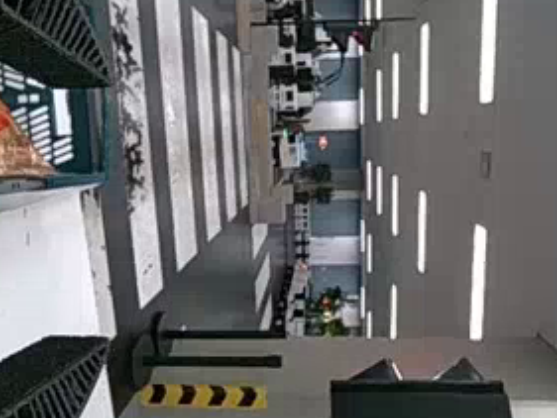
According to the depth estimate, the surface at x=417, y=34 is 21.7 ft from the camera.
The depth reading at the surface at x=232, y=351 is 10.9 ft.
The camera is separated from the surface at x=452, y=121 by 16.4 ft.
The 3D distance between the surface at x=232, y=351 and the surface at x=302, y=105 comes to 23.9 ft.
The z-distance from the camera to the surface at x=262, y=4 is 22.1 ft.
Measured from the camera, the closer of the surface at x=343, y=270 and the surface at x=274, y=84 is the surface at x=274, y=84.
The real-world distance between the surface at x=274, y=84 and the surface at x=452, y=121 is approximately 15.6 ft.
